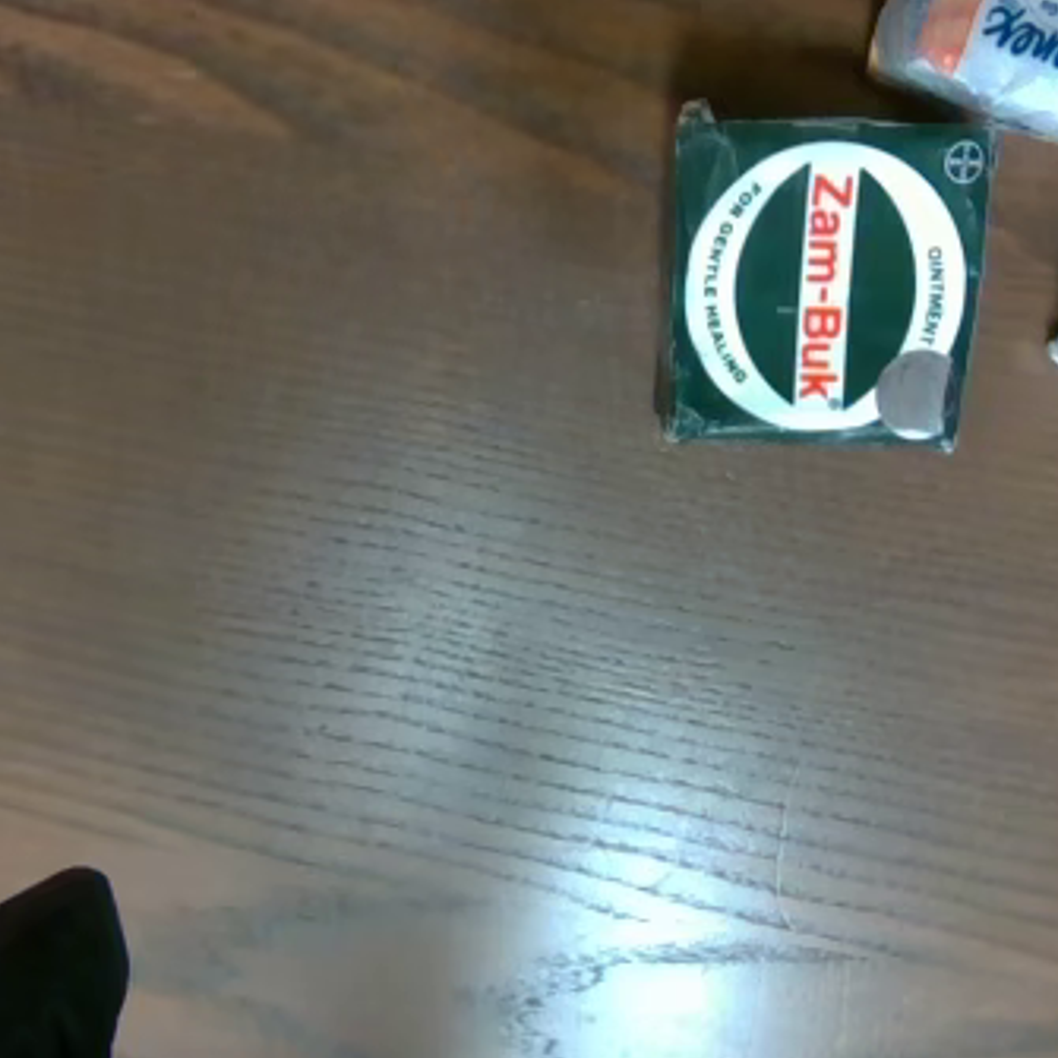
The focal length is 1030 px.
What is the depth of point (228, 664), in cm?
25.4
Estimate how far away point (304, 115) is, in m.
0.218
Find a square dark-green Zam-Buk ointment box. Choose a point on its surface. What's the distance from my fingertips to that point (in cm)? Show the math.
Where the fingertips would meet: pixel (596, 931), depth ~ 9.5 cm
Square dark-green Zam-Buk ointment box: pixel (829, 203), depth ~ 19.8 cm
Ahead = object depth - fingertip depth = 19.8 - 9.5 = 10.3 cm
Right of the fingertips ~ 4.4 cm
Down from the fingertips ~ -10.4 cm
Distance = sqrt(ahead**2 + right**2 + down**2) = sqrt(10.3**2 + 4.4**2 + (-10.4)**2) = 15.3 cm
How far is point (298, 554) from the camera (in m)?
0.246
